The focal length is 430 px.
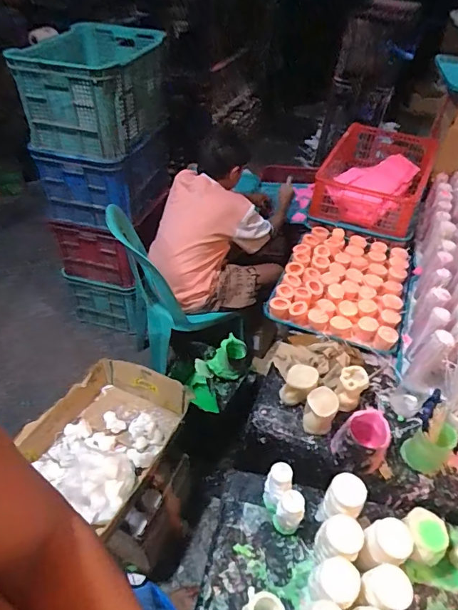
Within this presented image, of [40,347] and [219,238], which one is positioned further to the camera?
[40,347]

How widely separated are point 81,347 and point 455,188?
1.562 meters

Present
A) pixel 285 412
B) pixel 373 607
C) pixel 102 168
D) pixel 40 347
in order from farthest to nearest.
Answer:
1. pixel 40 347
2. pixel 102 168
3. pixel 285 412
4. pixel 373 607

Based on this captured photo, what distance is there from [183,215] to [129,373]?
55.1 cm

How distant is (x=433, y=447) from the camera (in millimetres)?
815

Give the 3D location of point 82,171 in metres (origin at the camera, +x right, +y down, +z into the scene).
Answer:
(-0.484, -0.441, 1.402)

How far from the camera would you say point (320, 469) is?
2.851 ft

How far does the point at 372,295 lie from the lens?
1135mm

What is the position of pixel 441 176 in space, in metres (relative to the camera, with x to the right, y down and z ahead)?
(0.685, -0.413, 1.371)

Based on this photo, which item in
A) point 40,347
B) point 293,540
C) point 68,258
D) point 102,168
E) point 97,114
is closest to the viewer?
point 293,540

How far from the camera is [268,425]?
89.5 cm

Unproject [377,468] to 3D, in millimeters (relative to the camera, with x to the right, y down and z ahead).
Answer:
(288, 319, 831)

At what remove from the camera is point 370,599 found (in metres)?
0.615

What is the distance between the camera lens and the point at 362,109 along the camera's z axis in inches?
96.97

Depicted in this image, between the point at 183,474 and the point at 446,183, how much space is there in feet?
4.005

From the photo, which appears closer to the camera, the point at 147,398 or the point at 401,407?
the point at 401,407

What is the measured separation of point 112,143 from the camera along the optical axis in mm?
1311

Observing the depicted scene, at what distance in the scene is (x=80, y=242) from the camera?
1624 mm

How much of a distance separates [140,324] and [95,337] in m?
0.239

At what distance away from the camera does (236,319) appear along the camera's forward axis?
1557mm

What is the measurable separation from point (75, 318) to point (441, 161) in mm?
1661

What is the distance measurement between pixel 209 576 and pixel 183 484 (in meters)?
0.629
